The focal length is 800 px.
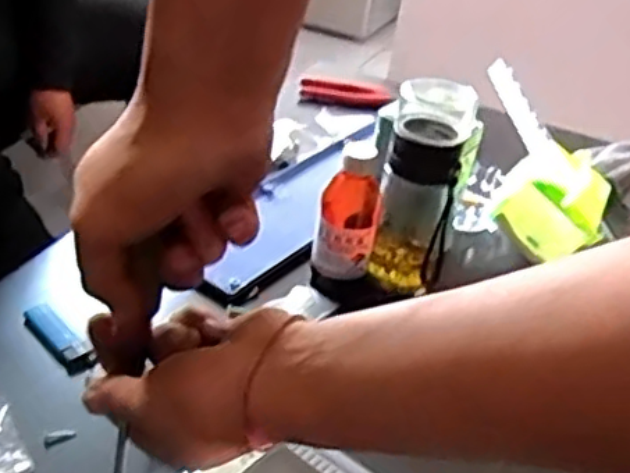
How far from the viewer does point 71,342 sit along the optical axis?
2.101 ft

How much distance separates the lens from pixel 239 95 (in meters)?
0.345

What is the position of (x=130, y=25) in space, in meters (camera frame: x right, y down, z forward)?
(-0.266, -0.302, 1.162)

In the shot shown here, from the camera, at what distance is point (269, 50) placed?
1.124ft

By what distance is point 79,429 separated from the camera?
580 millimetres

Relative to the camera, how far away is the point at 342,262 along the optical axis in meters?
0.737

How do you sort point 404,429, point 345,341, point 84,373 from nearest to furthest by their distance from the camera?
point 404,429 → point 345,341 → point 84,373

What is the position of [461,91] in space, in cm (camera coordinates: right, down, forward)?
(11.9, -11.8, 67.9)

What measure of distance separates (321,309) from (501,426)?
1.501 feet

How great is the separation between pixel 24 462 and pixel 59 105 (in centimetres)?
71.6

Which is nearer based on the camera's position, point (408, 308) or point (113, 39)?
point (408, 308)

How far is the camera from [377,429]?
0.319 m

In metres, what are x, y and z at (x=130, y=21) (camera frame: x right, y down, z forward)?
(-0.267, -0.309, 1.166)

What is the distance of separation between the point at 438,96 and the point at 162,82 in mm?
395

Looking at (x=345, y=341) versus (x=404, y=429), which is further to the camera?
(x=345, y=341)

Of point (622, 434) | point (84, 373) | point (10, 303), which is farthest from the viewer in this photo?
point (10, 303)

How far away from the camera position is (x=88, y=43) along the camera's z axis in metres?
1.135

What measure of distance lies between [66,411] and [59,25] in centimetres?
68.5

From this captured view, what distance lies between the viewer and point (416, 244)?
79.9 cm

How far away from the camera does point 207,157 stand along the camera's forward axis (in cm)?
35.1

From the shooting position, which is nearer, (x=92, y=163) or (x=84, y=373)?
(x=92, y=163)

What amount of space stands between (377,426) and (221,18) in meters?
0.174

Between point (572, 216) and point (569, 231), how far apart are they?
1.5cm
